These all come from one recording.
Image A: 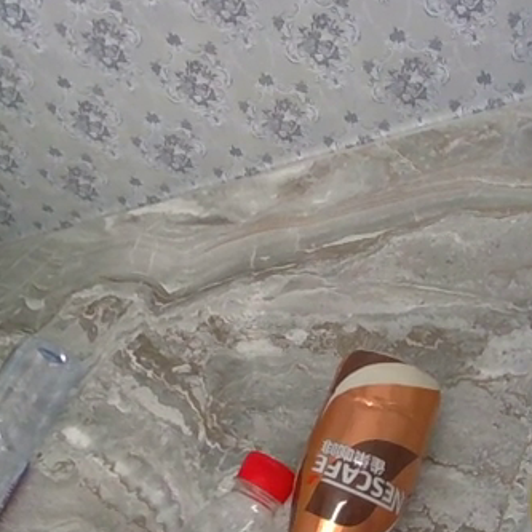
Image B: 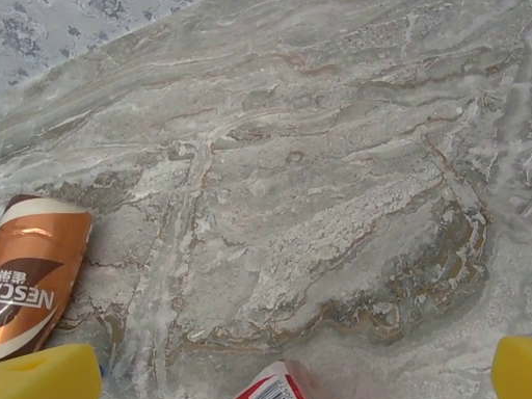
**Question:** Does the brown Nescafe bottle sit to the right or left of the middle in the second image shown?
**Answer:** left

